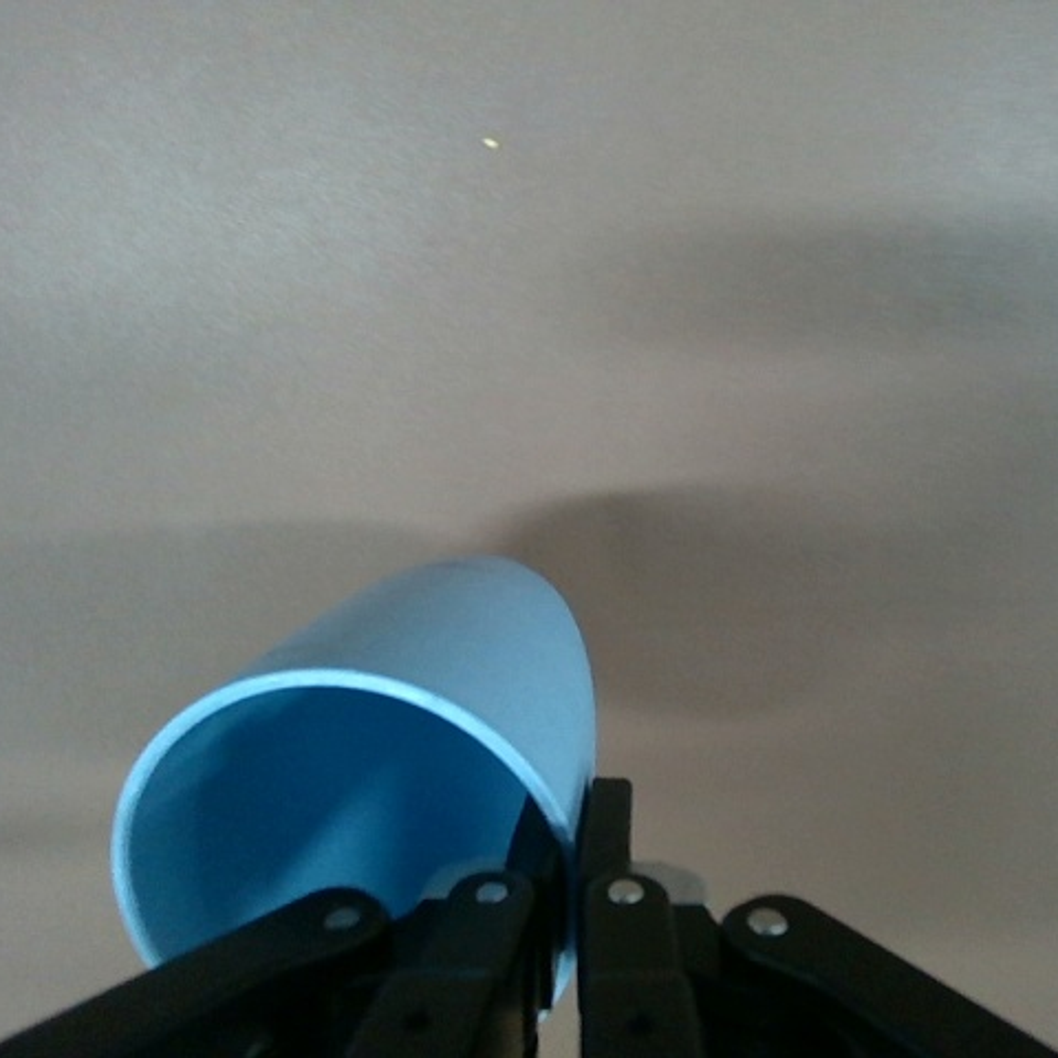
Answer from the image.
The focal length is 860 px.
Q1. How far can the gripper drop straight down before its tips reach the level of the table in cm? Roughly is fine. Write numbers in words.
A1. twelve centimetres

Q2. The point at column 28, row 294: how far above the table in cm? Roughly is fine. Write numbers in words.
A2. zero centimetres

